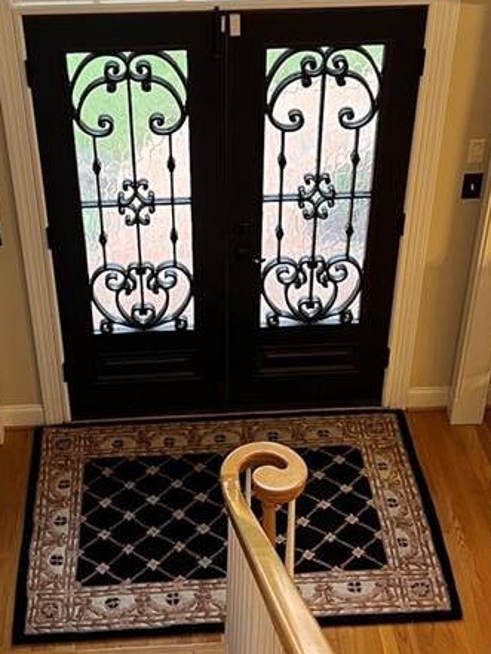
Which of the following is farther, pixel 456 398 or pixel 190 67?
pixel 456 398

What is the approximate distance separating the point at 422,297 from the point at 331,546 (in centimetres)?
120

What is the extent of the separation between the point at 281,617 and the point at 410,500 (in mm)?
2632

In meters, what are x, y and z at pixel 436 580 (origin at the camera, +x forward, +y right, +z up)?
(4.16, 0.79, -1.04)

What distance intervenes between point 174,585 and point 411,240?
178 centimetres

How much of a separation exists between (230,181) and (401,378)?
1.39m

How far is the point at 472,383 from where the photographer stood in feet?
15.5

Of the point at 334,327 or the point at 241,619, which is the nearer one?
the point at 241,619

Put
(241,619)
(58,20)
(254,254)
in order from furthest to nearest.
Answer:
(254,254) > (58,20) > (241,619)

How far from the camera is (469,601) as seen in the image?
4084mm

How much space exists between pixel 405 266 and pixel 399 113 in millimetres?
739

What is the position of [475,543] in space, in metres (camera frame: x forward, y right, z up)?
(4.32, 0.98, -0.92)

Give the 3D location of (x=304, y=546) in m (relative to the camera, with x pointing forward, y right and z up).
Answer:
(4.27, 0.25, -0.93)

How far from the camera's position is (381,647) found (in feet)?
12.8

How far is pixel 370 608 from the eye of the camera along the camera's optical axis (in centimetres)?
405

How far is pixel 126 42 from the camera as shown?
3.72 metres

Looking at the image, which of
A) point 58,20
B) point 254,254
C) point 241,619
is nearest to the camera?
point 241,619

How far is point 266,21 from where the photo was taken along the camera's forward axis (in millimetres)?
3729

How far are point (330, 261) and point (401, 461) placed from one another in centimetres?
101

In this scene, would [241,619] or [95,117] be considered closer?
[241,619]

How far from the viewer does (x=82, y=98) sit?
3.86 metres

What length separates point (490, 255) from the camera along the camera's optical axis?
14.2 ft

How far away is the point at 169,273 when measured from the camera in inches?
173
